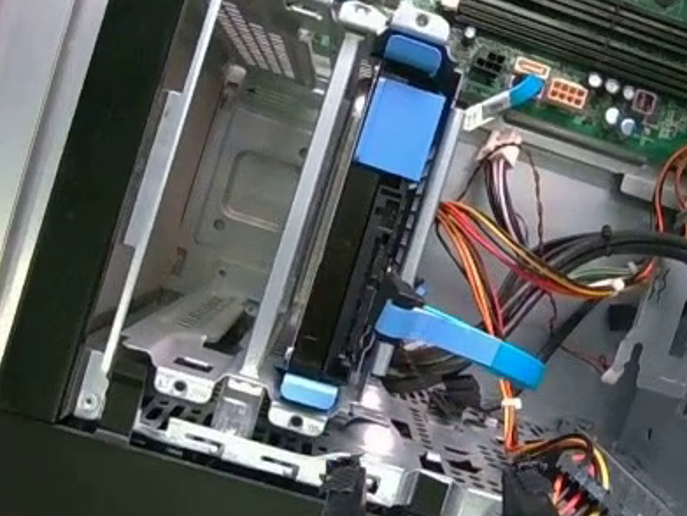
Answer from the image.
Query: Between the drive cage at (x=202, y=185) and the disk at (x=354, y=239), how far is it, in mm?
Result: around 168 millimetres
Query: Between the spot at pixel (x=102, y=379) and the case wall at (x=72, y=483), how far is it, in mm?
Result: around 29 millimetres
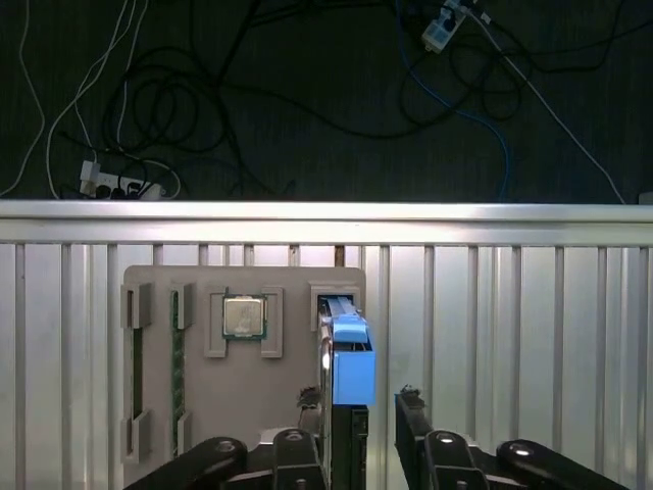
Query: Between the processor chip at (x=243, y=317) and the grey holder at (x=246, y=409), how far is it, in mm?
Result: around 83 millimetres
Query: Between the spot at pixel (x=50, y=274) and the spot at pixel (x=139, y=401), how far is it, in mm?
Result: around 134 millimetres
